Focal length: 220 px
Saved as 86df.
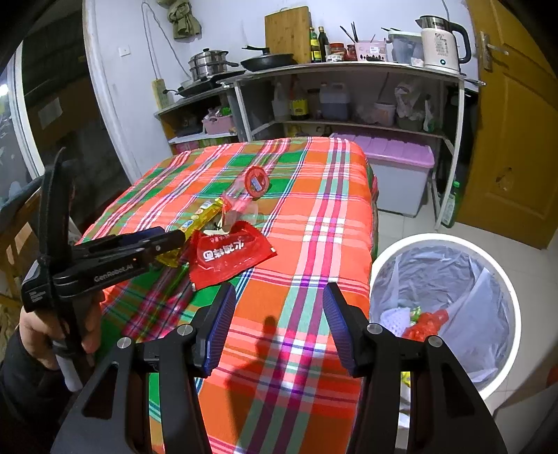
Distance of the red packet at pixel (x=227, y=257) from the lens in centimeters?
From the lens, the red packet at pixel (x=227, y=257) is about 23.4 centimeters away.

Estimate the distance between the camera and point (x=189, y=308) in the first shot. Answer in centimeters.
Point (x=189, y=308) in the first shot appears at a camera distance of 19.1 centimeters.

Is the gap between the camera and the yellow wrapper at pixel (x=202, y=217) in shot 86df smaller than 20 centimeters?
No.

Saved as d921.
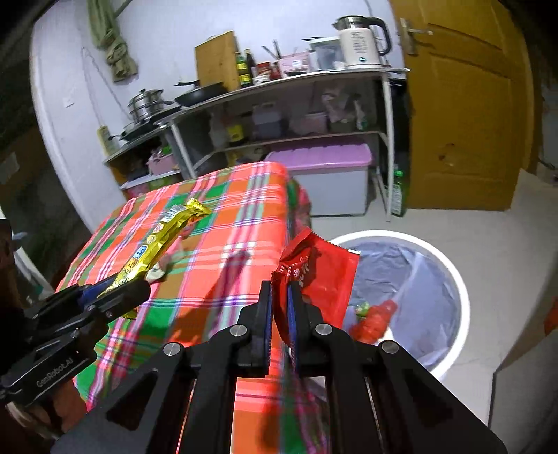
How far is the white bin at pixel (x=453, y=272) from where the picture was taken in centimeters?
From the lens, the white bin at pixel (x=453, y=272) is about 21.0 centimeters away.

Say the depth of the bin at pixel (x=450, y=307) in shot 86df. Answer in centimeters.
In camera coordinates, the bin at pixel (x=450, y=307) in shot 86df has a depth of 26.4 centimeters.

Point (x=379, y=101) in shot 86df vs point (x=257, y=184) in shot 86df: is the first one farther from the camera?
Yes.

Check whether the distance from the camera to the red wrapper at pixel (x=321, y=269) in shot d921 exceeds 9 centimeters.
Yes.

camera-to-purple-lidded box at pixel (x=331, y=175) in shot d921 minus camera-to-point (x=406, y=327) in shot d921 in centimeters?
The purple-lidded box at pixel (x=331, y=175) in shot d921 sits deeper in the scene than point (x=406, y=327) in shot d921, by 63.9 centimeters.

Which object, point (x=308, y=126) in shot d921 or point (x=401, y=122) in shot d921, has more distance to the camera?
From the camera's viewpoint, the farther of point (x=308, y=126) in shot d921 and point (x=401, y=122) in shot d921 is point (x=308, y=126) in shot d921.

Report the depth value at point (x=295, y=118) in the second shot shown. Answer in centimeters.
Point (x=295, y=118) in the second shot shown has a depth from the camera of 105.5 centimeters.

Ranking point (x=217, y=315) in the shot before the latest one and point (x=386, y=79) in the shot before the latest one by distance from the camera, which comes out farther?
Comparing point (x=217, y=315) in the shot before the latest one with point (x=386, y=79) in the shot before the latest one, the object at greater depth is point (x=386, y=79) in the shot before the latest one.

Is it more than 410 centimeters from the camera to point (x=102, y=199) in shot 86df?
No.

